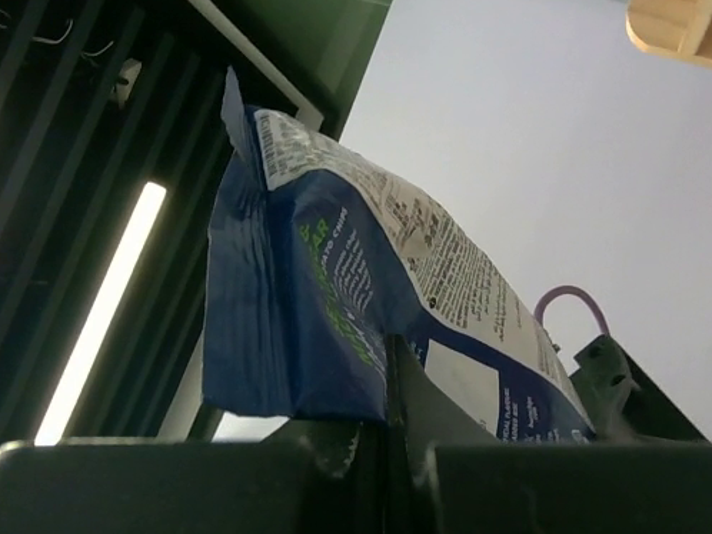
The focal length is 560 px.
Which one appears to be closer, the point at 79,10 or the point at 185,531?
the point at 185,531

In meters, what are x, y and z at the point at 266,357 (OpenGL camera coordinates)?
(-0.016, -0.016, -0.099)

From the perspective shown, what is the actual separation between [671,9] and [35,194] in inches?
69.94

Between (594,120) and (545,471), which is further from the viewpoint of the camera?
(594,120)

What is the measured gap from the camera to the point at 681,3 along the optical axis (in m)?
0.444

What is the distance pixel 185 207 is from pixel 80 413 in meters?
0.902

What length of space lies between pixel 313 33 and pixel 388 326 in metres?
2.179

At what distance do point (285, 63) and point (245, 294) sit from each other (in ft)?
7.912

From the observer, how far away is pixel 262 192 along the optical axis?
0.399ft

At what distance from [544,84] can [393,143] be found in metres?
0.271

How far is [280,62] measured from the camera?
2.332 meters

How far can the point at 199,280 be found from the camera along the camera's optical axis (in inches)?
97.95

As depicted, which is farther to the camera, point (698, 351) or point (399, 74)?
point (399, 74)

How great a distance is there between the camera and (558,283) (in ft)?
2.824

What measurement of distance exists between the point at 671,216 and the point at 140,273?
1956mm

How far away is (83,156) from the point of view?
6.030 feet

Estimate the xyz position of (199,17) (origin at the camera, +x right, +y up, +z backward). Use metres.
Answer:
(-0.521, 0.834, -1.897)

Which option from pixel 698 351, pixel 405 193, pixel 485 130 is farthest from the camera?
pixel 485 130

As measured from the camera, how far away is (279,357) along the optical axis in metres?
0.100

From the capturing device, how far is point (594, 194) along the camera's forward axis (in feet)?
2.811

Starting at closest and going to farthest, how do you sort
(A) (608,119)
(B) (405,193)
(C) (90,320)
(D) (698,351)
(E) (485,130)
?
(B) (405,193)
(D) (698,351)
(A) (608,119)
(E) (485,130)
(C) (90,320)

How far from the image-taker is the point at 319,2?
181.4cm

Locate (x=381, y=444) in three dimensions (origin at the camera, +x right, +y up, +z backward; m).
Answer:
(0.004, -0.025, -0.080)
